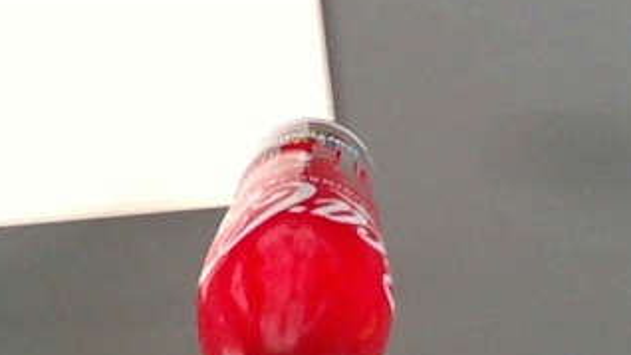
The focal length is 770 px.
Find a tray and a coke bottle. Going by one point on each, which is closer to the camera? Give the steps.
Tray: pixel (54, 8), depth ~ 53.5 cm
Coke bottle: pixel (296, 276), depth ~ 17.0 cm
Compare the depths: 17.0 < 53.5
Answer: coke bottle
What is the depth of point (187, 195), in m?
0.561
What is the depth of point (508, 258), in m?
0.559
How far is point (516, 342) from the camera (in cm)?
57.5
